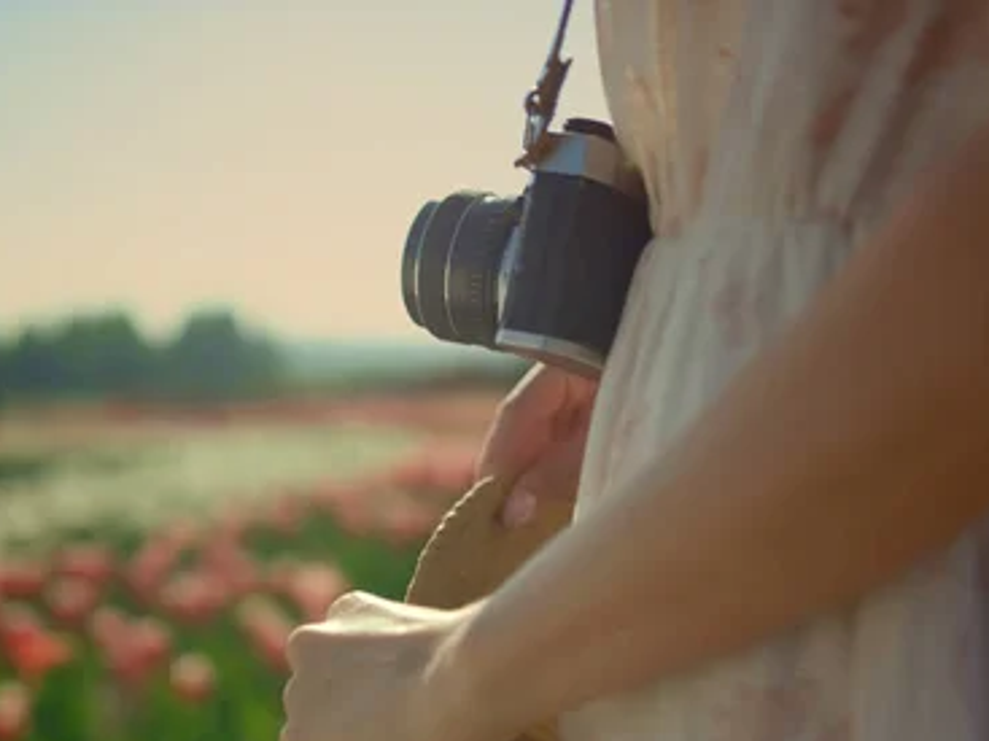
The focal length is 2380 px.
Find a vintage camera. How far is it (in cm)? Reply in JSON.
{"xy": [534, 257], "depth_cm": 90.3}
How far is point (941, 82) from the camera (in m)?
0.769
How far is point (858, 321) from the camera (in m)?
0.696
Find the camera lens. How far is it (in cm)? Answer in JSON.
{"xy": [459, 265], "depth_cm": 96.6}
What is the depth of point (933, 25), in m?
0.770
